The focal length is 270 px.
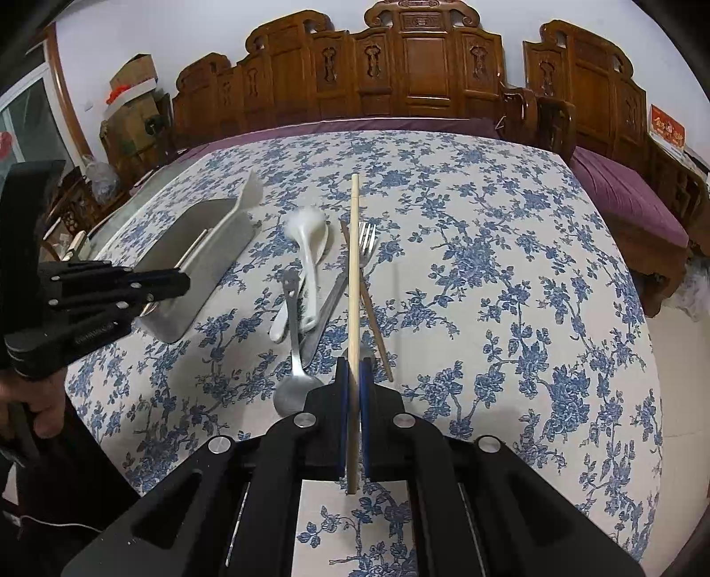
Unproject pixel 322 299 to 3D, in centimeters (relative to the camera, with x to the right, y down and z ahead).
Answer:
(-3.0, 0.0, 27.1)

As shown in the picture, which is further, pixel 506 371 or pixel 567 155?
pixel 567 155

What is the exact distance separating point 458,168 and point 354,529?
0.508 m

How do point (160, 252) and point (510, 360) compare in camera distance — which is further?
point (160, 252)

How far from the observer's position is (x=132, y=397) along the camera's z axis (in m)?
0.222

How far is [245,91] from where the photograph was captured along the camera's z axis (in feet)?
3.830

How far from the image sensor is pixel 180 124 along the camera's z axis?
4.628ft

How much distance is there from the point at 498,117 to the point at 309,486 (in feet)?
4.424

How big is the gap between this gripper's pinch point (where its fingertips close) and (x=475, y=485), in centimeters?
8.0

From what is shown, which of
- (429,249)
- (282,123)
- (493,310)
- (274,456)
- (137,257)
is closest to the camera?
(274,456)

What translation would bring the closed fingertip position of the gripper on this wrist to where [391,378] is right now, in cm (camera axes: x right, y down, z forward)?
(2.9, 2.6, 8.0)

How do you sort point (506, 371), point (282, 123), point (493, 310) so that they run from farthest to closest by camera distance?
point (282, 123) → point (493, 310) → point (506, 371)

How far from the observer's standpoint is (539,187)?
0.360 m

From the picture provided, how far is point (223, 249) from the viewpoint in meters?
0.310

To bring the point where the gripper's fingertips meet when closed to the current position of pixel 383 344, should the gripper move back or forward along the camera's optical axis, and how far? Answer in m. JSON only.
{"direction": "forward", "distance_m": 0.101}

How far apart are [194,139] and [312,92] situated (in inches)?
39.64

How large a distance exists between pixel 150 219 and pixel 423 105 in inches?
45.28

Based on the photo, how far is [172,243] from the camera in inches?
13.51

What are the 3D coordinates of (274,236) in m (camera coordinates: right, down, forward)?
(-0.107, -0.086, 0.354)

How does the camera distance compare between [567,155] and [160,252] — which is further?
[567,155]

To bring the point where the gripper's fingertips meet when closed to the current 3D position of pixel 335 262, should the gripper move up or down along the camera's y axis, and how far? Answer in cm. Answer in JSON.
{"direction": "up", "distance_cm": 7.8}

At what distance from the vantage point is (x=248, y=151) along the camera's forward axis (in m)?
0.660

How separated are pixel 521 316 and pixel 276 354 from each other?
0.759 ft

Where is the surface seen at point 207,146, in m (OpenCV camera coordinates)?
(-0.939, -0.983, 1.368)

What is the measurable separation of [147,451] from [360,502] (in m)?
0.212

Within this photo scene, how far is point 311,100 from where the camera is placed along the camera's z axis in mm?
1117

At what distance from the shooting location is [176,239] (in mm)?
349
